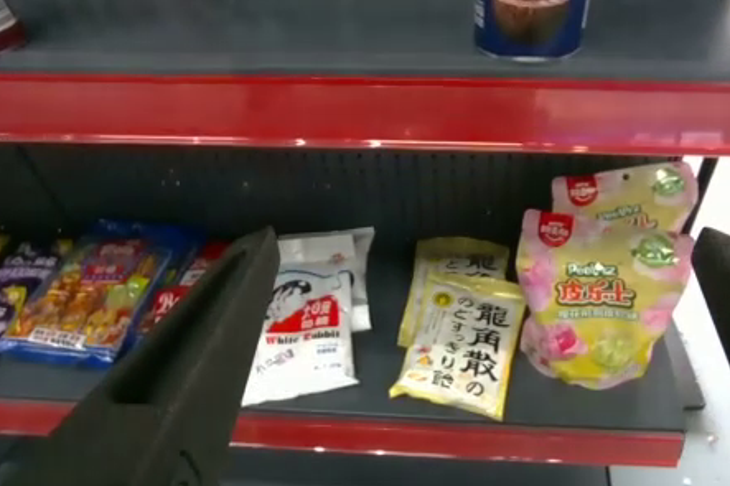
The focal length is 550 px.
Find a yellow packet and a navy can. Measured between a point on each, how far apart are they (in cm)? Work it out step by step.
Yellow packet: pixel (463, 348), depth ≈ 65.9 cm
Navy can: pixel (533, 0), depth ≈ 29.7 cm
Offset in the image plane ≈ 24.4 cm
Depth offset = 65.9 − 29.7 = 36.2 cm
Distance = √(offset in the image plane² + depth offset²) = √(24.4² + 36.2²) = 43.7 cm
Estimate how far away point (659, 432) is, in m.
0.608
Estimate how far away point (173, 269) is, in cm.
76.6
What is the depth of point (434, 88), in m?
0.317
